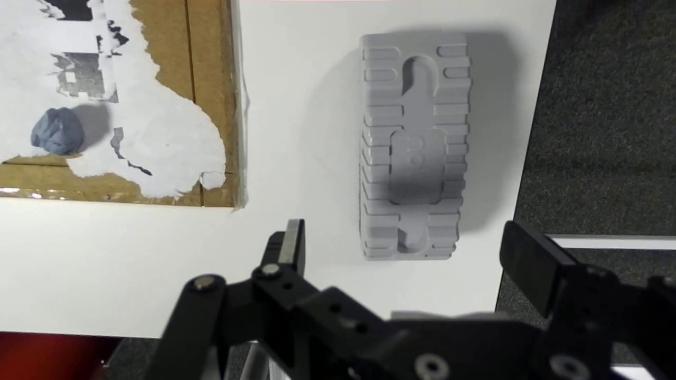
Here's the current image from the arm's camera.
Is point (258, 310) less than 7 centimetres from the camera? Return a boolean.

false

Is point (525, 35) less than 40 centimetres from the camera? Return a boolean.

true

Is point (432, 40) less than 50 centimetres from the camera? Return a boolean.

true

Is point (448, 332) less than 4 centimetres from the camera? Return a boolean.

false

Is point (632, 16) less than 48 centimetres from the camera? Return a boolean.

false

